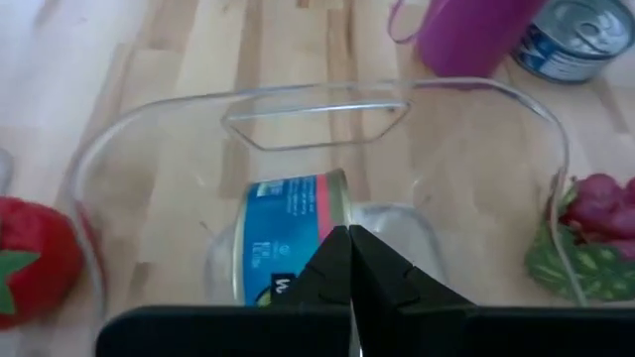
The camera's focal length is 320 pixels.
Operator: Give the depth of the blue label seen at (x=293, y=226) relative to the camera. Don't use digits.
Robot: Twelve centimetres.
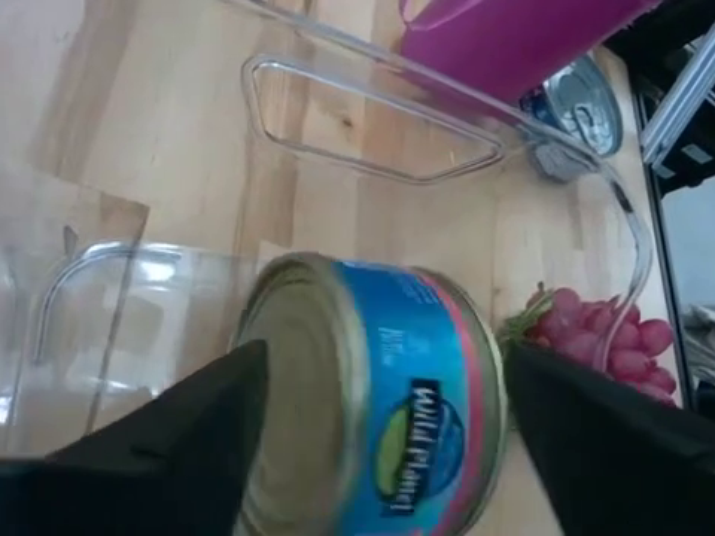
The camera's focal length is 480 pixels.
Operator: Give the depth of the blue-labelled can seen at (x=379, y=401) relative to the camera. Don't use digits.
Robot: Ten centimetres.
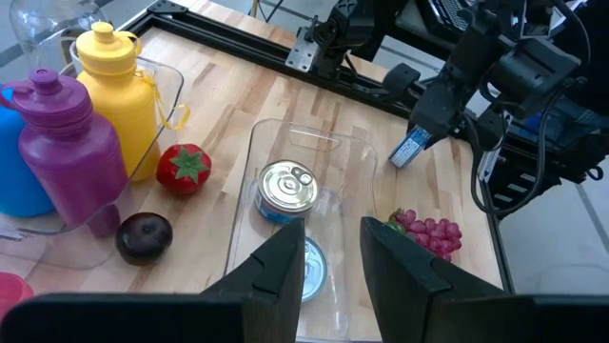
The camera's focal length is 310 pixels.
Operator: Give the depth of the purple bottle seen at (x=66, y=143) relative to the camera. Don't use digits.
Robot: Twenty-five centimetres.
